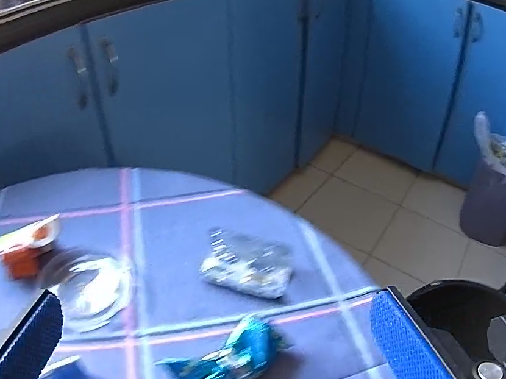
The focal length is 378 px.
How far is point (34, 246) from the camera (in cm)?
30.8
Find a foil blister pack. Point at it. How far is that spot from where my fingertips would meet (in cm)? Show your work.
Where the fingertips would meet: at (214, 290), depth ≈ 13.1 cm
Foil blister pack: at (248, 267), depth ≈ 32.3 cm
Ahead = object depth - fingertip depth = 32.3 - 13.1 = 19.2 cm
Right of the fingertips ≈ 2.9 cm
Down from the fingertips ≈ 3.0 cm
Total distance = √(ahead² + right² + down²) = √(19.2² + 2.9² + 3.0²) = 19.6 cm
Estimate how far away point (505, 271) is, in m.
0.981
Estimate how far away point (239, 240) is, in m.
0.348
